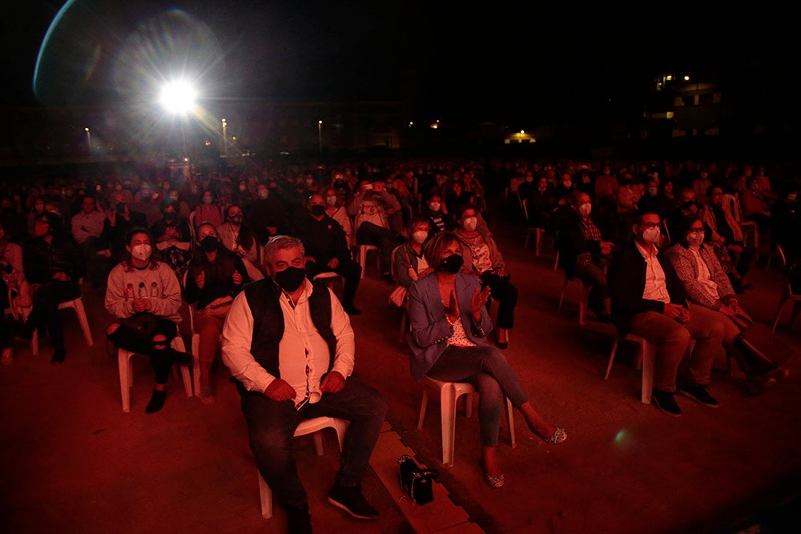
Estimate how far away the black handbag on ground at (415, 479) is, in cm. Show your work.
Opposite edges: (415, 459), (415, 504)
Real size ≈ 27.0 cm
Size in the image = 504 - 459 = 45 px
Focal length ≈ 540 px
Distance = focal length · real size / size in the image = 540 · 27.0 / 45 = 324.0 cm
